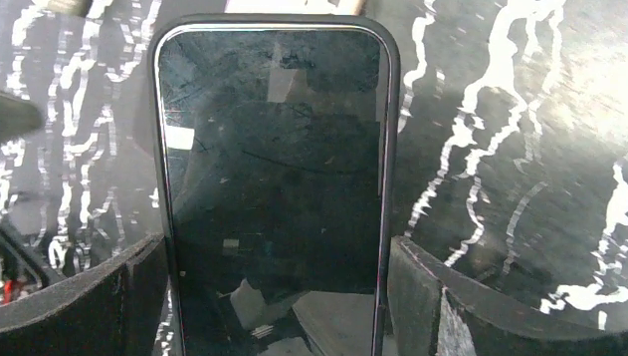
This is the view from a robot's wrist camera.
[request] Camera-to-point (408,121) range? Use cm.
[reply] ~20.8 centimetres.
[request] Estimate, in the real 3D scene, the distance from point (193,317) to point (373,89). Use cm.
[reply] ~9.8 centimetres.
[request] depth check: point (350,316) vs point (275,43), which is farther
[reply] Point (350,316).
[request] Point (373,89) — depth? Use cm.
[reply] ~12.7 centimetres.
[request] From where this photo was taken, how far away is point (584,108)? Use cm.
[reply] ~16.8 centimetres.
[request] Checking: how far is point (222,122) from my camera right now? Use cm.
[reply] ~13.0 centimetres.
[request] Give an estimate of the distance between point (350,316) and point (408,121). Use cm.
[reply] ~10.2 centimetres.
